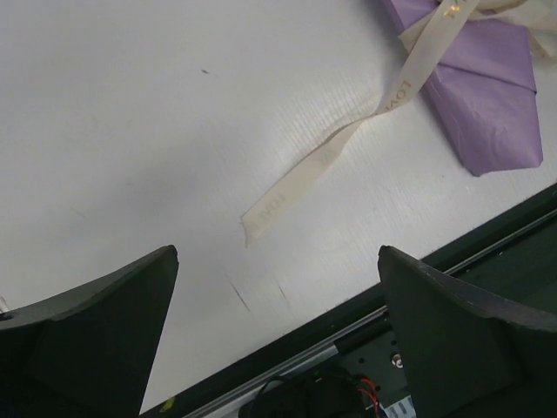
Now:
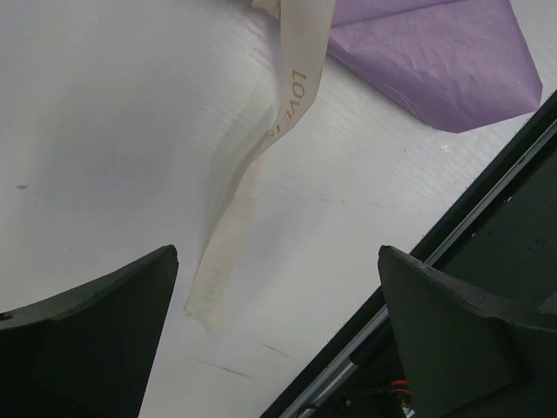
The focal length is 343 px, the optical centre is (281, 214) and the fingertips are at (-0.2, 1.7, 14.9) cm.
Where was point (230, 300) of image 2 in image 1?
[277, 227]
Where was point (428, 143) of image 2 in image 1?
[459, 180]
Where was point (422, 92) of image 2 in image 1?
[472, 128]
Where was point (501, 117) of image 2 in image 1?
[515, 166]
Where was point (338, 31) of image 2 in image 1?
[439, 68]
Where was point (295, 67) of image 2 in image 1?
[406, 78]
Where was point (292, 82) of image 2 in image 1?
[399, 89]
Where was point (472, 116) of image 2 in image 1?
[497, 157]
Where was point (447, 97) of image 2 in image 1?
[486, 136]
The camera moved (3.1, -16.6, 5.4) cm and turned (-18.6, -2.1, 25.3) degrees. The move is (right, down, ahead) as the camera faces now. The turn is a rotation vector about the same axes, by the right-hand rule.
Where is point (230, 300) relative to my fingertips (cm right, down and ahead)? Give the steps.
Match in image 1: (277, 227)
Lens distortion: small
With the camera's turn undone = (277, 227) rotated by (18.6, 2.1, -25.3) degrees = (270, 114)
Disparity in y = 114 − 300 = -186 px
Pixels from centre = 114 − 214 = -100 px
Depth = (focal length × move down − pixels from centre × move ahead) / disparity = (343 × (-16.6) − (-100) × 5.4) / (-186) = (-5693.8 − (-540)) / (-186) = -5153.8 / (-186) = 27.7 cm
Right of the camera = (x − centre x) × depth / focal length = (230 − 281) × 27.7 / 343 = -4.1 cm
Down from the camera = (y − centre y) × depth / focal length = (300 − 214) × 27.7 / 343 = 6.9 cm
From the fingertips = (right, down, depth) − fingertips = (-4.1, 6.9, 27.7) − (-0.2, 1.7, 14.9) = (-3.9, 5.2, 12.8) cm
Between the fingers? no
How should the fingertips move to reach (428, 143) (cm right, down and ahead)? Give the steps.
Match in image 1: (459, 180)
Lens distortion: small
With the camera's turn undone = (459, 180) rotated by (18.6, 2.1, -25.3) degrees = (437, -31)
Disparity in y = -31 − 143 = -174 px
Pixels from centre = -31 − 214 = -245 px
Depth = (focal length × move down − pixels from centre × move ahead) / disparity = (343 × (-16.6) − (-245) × 5.4) / (-174) = (-5693.8 − (-1323)) / (-174) = -4370.8 / (-174) = 25.1 cm
Right of the camera ≈ 10.9 cm
Down from the camera ≈ -5.3 cm
From the fingertips = (right, down, depth) − fingertips = (10.9, -5.3, 25.1) − (-0.2, 1.7, 14.9) = (11.1, -7.0, 10.2) cm
Between the fingers? no
